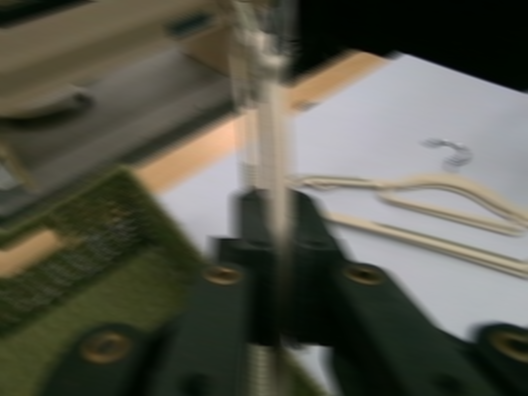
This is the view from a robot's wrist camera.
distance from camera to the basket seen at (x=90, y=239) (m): 0.4
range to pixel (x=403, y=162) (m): 0.5
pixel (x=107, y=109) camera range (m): 1.8
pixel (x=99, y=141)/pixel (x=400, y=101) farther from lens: pixel (x=99, y=141)
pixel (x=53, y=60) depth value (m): 1.2
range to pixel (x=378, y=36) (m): 1.3
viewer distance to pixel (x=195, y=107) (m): 1.8
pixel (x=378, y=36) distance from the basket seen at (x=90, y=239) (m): 1.3
